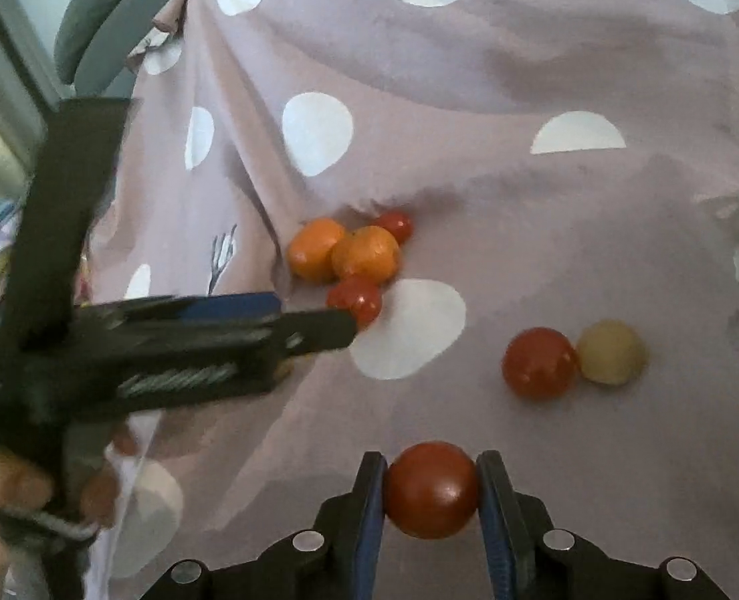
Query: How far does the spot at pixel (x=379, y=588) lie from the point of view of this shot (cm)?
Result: It's roughly 11 centimeters from the lens.
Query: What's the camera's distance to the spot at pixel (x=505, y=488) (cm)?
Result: That's 9 centimeters.
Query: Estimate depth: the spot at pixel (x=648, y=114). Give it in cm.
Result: It's 22 centimeters away.
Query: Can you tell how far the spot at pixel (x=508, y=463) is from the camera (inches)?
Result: Looks like 5 inches.
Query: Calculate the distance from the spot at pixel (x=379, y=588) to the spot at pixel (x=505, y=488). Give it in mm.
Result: Around 61 millimeters, point to point.
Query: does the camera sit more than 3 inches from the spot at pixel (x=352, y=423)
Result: yes
